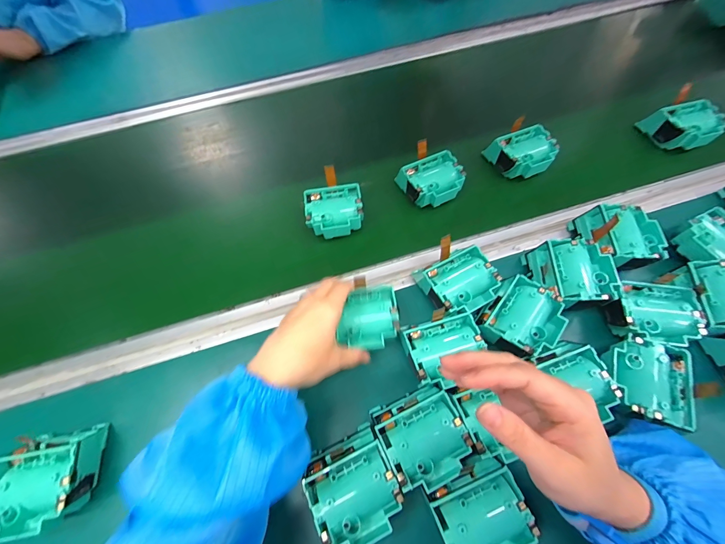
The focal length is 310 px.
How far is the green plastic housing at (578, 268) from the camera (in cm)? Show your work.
Edges: (531, 272), (617, 272)
Actual size: about 10.0 cm
Size in the image = 617 - 531 = 86 px
Depth = focal length * actual size / size in the image = 310 * 10.0 / 86 = 36.0 cm
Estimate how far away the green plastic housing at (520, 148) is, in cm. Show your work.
Edges: (492, 165), (555, 139)
Actual size: about 9.8 cm
Size in the image = sqrt((555 - 492)^2 + (165 - 139)^2) = 68 px
Depth = focal length * actual size / size in the image = 310 * 9.8 / 68 = 44.7 cm
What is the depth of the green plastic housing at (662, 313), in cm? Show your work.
Edges: (604, 306), (707, 321)
Actual size: about 11.1 cm
Size in the image = sqrt((707 - 604)^2 + (321 - 306)^2) = 104 px
Depth = focal length * actual size / size in the image = 310 * 11.1 / 104 = 33.1 cm
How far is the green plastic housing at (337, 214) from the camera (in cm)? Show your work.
Edges: (304, 212), (363, 212)
Actual size: about 7.8 cm
Size in the image = 363 - 304 = 59 px
Depth = focal length * actual size / size in the image = 310 * 7.8 / 59 = 41.0 cm
